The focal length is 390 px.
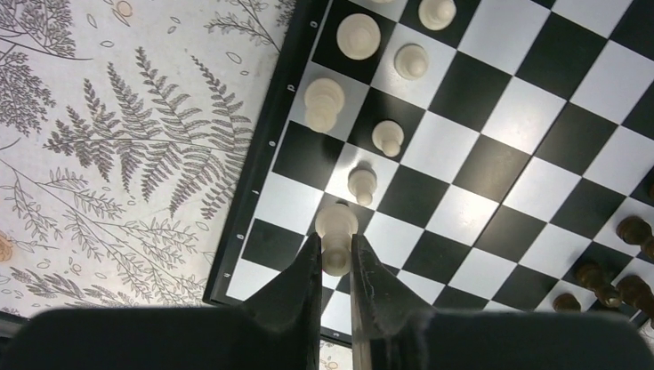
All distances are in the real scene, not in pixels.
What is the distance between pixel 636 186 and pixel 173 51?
263 millimetres

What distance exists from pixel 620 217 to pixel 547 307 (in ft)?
0.238

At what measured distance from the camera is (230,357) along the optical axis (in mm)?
38

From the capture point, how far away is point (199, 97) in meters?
0.216

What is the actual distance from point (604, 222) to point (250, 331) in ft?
0.798

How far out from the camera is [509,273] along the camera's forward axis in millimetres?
233

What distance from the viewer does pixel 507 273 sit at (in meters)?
0.234

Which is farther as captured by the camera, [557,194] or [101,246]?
[101,246]

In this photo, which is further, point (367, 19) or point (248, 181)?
point (248, 181)

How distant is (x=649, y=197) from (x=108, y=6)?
0.309 metres

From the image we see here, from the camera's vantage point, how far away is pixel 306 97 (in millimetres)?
190

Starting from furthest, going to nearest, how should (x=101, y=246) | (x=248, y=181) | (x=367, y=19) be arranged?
(x=101, y=246), (x=248, y=181), (x=367, y=19)

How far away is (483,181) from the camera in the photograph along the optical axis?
0.686 ft

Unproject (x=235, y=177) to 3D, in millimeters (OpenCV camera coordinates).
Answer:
(-55, -4, 235)

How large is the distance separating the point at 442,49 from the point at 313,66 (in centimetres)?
6.2

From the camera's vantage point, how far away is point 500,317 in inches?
1.28

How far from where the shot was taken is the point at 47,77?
0.710ft

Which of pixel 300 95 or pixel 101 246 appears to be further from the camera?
pixel 101 246

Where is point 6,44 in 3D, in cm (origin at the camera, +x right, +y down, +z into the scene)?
(-17.0, -7.5, 21.0)

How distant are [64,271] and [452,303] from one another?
0.878ft

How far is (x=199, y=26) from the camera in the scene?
0.201m

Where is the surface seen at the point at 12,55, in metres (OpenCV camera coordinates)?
(-0.168, -0.069, 0.213)

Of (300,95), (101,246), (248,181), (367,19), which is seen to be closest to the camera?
(367,19)
